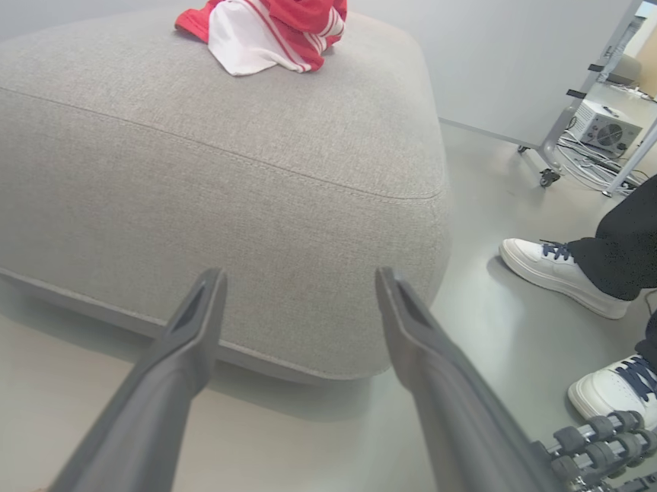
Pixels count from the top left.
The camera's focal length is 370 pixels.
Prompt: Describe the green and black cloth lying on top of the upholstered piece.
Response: The cloth on top is actually red and white, not green and black.

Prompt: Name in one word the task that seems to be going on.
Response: Tidying

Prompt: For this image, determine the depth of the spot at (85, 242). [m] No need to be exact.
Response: 0.36

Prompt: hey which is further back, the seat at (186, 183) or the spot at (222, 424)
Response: spot at (222, 424)

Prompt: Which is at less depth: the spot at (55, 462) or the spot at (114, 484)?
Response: spot at (114, 484)

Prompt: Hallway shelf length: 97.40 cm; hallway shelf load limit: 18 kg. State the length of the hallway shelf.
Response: The hallway shelf is 97.40 cm long.

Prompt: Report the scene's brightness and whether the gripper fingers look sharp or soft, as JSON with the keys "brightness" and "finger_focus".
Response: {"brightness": "bright", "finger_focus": "soft"}

